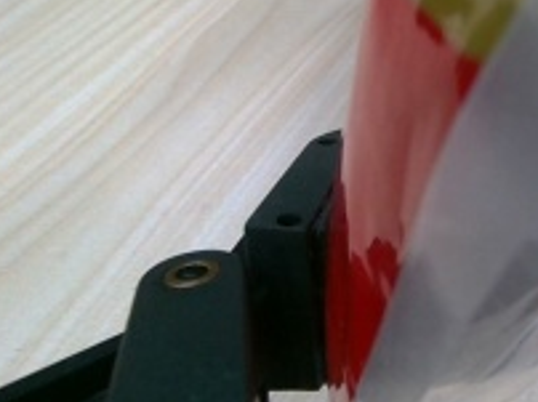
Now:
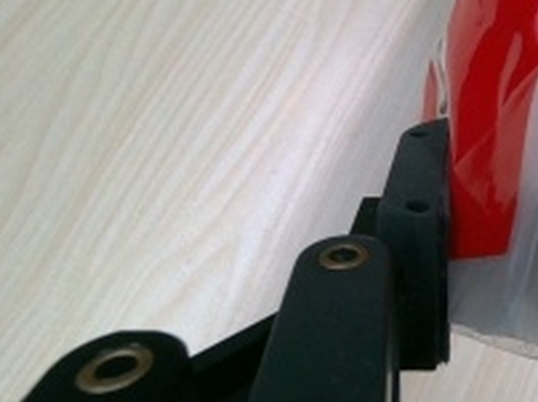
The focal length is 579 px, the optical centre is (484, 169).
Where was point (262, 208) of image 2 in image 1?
[24, 311]
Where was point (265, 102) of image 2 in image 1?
[77, 154]
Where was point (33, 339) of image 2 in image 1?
out of view
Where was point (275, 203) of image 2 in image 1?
[51, 303]
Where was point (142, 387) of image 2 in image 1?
on the gripper
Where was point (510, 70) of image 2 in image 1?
moved
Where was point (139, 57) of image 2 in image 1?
out of view
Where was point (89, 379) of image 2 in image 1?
on the gripper
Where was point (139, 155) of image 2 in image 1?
out of view
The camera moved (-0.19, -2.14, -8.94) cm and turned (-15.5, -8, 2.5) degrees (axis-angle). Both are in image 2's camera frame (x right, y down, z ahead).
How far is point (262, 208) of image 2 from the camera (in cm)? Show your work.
Match in image 1: (24, 311)
Lens distortion: too large to triangulate
Depth by eye ≈ 28.3 cm
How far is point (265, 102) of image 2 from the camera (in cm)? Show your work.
Match in image 1: (77, 154)
Lens distortion: small
Corrected for the turn = (77, 154) rotated by (15.5, 8, -2.5) degrees = (172, 16)
Parallax in x = 172 − 265 = -93 px
Pixels from centre = 172 − 484 = -312 px
Depth = (focal length × move right − pixels from centre × move ahead) / parallax = (579 × (-0.19) − (-312) × (-8.94)) / (-93) = (-110.01 − 2789.28) / (-93) = -2899.29 / (-93) = 31.2 cm
